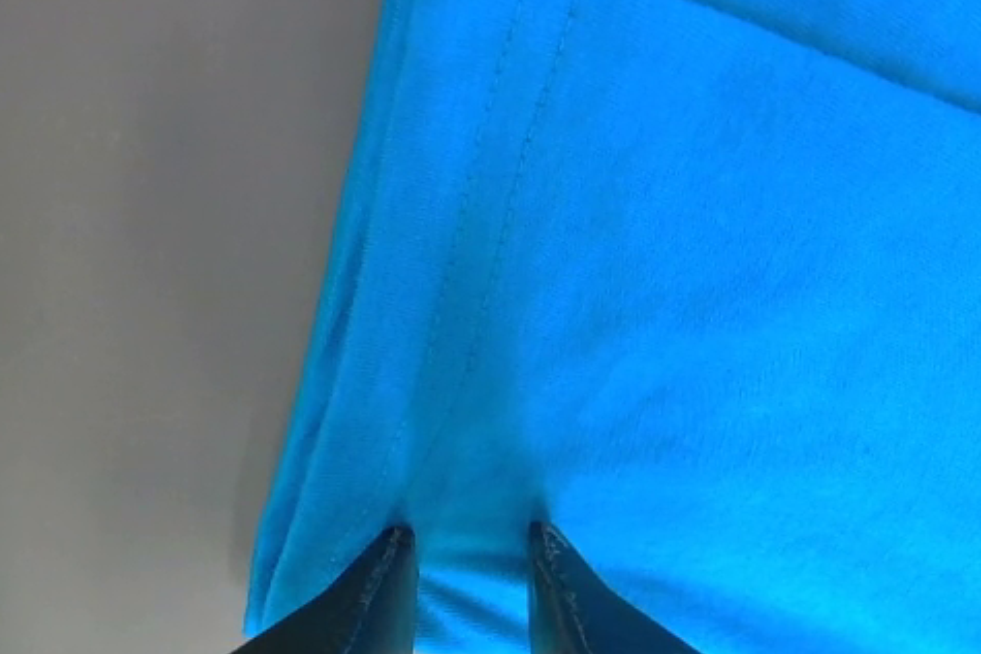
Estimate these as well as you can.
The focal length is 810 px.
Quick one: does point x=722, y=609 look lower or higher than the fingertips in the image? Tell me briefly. Point x=722, y=609 is lower in the image.
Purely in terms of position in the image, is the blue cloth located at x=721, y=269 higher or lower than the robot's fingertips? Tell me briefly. The blue cloth located at x=721, y=269 is higher in the image.
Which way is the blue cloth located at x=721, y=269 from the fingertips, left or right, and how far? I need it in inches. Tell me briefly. That's 1.6 inches to the right.
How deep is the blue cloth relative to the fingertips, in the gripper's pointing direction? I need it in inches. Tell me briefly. About 0.9 inches, forward only.
